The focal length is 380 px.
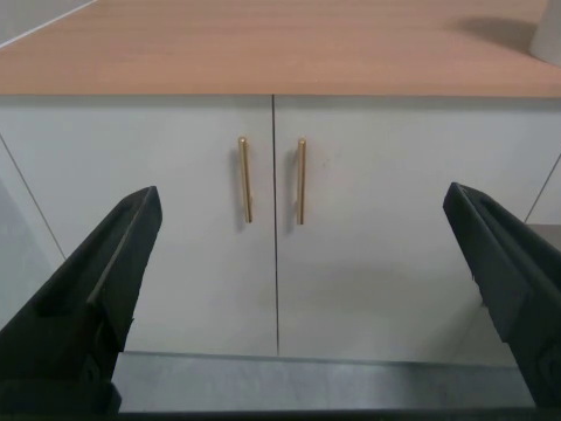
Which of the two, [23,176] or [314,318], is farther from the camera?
[314,318]

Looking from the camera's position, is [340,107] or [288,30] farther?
[288,30]

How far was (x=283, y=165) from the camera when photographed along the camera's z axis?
1.879 ft

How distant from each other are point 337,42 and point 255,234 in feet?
1.12

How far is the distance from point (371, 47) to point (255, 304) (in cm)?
53.4

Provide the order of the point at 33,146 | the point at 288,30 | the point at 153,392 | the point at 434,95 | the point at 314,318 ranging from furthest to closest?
the point at 153,392 > the point at 314,318 > the point at 288,30 > the point at 33,146 > the point at 434,95

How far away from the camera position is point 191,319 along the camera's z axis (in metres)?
0.85

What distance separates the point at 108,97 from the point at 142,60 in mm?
83

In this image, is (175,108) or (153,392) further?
(153,392)

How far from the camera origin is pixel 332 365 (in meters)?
1.01

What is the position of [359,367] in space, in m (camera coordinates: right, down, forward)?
(0.206, 0.412, 1.005)

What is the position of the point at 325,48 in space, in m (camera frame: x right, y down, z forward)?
(0.068, -0.246, 0.585)

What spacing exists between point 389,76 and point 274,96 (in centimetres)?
14.8

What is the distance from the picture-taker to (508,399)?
942 millimetres

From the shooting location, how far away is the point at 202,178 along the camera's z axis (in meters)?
0.59

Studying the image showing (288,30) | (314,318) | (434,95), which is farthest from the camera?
(314,318)

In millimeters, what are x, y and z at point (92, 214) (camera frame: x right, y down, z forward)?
(-316, 6, 641)

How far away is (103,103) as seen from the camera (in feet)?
1.67

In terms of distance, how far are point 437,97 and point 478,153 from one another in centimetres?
11.8

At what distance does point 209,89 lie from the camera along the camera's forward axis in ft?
1.57

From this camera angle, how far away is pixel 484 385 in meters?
0.97

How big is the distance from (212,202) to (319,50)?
0.29 m

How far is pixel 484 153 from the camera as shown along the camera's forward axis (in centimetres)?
55.1
